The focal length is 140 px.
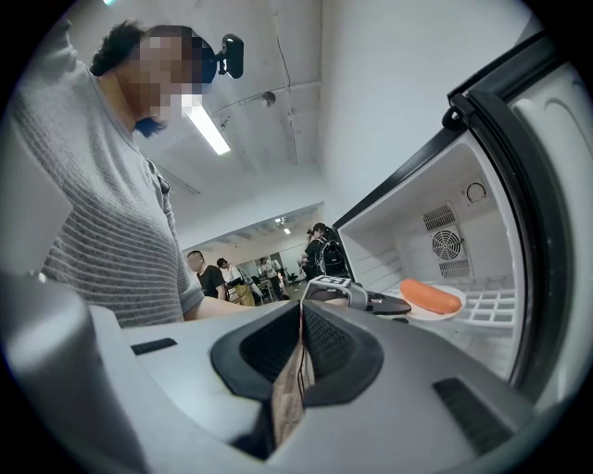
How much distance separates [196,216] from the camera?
291.8 cm

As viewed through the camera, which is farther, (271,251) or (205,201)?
(271,251)

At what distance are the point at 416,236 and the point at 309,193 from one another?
8.579 ft

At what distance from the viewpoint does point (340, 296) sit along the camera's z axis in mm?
217

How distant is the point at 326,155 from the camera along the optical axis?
2224 mm

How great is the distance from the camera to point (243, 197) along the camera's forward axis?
2.894 m

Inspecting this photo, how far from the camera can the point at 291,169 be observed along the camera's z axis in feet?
9.590

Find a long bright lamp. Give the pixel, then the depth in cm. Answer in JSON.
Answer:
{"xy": [208, 130], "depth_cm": 127.6}

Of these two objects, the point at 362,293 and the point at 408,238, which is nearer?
the point at 362,293

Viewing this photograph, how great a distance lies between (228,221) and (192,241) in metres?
1.083

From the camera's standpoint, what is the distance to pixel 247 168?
2.859m

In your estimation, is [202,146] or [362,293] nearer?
[362,293]

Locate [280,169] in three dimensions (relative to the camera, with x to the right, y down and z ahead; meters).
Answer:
(-0.409, -1.428, 2.938)

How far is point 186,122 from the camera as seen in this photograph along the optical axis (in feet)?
4.371

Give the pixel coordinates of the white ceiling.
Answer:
(269, 56)

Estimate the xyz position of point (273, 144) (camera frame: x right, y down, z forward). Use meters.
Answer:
(-0.475, -1.704, 2.390)

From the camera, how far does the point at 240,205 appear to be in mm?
2878

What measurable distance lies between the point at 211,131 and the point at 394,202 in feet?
6.590

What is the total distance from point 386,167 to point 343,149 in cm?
81.4
